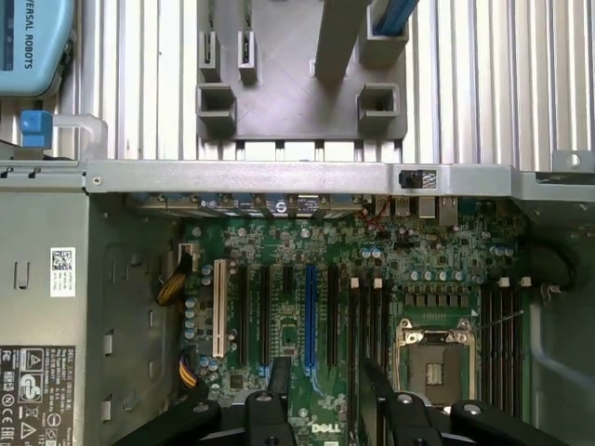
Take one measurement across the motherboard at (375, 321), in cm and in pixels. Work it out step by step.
Physical size ≈ 31.7 cm
Opposite edges: (184, 328), (526, 317)
Size in pixels = √((526 − 184)² + (328 − 317)²) = 342 px
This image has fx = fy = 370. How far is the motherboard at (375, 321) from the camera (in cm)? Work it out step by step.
Depth = focal length × physical size / size in pixels = 370 × 31.7 / 342 = 34.3 cm
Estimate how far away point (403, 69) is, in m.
0.369
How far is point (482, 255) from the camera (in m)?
0.343
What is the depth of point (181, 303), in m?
0.333
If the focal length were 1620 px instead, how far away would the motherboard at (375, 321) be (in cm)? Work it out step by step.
Depth = focal length × physical size / size in pixels = 1620 × 31.7 / 342 = 150.2 cm
